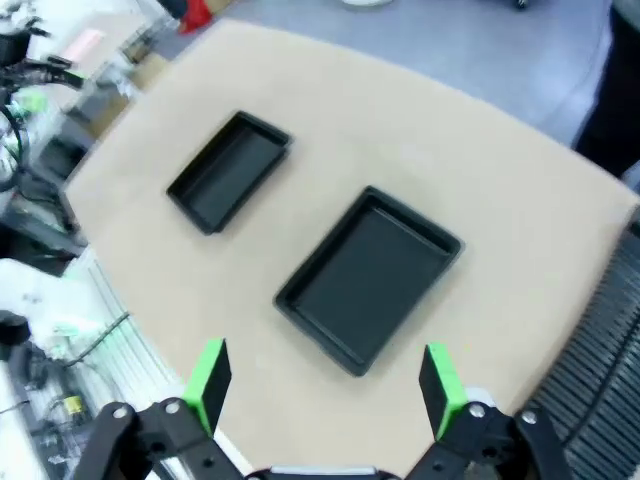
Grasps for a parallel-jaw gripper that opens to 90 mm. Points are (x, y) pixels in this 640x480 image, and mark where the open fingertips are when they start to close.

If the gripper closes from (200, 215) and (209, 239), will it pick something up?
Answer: No

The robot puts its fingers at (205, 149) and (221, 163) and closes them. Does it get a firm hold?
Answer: Yes

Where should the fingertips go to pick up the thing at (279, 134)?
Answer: [[236, 193], [254, 214]]

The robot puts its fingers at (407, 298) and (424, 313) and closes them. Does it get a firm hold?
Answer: Yes

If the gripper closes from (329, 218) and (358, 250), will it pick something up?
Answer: Yes

